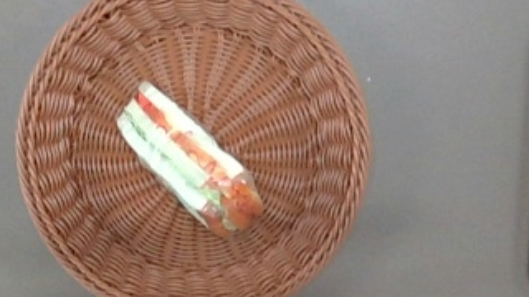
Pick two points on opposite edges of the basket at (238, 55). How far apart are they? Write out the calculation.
Physical span ~ 29.5 cm
Opposite edges: (17, 146), (371, 146)
Span in the image = 371 - 17 = 354 px
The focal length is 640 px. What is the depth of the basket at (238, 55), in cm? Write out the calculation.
Depth = focal length * physical span / span in the image = 640 * 29.5 / 354 = 53.3 cm
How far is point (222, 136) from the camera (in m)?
0.574
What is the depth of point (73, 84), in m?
0.552
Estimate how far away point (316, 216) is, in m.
0.571
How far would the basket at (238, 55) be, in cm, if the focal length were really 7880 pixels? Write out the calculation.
Depth = focal length * physical span / span in the image = 7880 * 29.5 / 354 = 656.7 cm
